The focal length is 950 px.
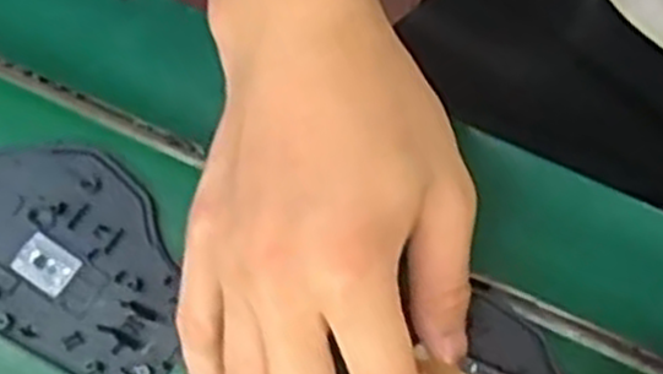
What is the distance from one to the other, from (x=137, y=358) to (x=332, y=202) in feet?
0.380

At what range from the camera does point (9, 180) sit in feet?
1.256

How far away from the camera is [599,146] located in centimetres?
56.1

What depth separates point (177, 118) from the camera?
0.385 meters

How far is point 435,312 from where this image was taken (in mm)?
325

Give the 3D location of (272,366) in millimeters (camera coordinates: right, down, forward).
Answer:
(-18, 56, 303)

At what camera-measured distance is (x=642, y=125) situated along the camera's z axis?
55.4 cm

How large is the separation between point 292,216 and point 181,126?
107 millimetres

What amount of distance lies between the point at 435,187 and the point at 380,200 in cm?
2.5

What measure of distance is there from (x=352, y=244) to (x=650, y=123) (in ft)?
1.082

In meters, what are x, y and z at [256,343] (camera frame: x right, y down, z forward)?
(-0.023, 0.050, 0.306)

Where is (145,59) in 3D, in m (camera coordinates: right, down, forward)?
(-0.072, -0.050, 0.387)

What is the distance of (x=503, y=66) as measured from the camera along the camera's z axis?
0.593 metres

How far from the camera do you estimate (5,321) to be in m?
0.369

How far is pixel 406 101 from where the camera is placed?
306 mm

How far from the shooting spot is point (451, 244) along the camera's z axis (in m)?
0.316

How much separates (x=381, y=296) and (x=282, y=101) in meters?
0.069

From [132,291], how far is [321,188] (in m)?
0.109
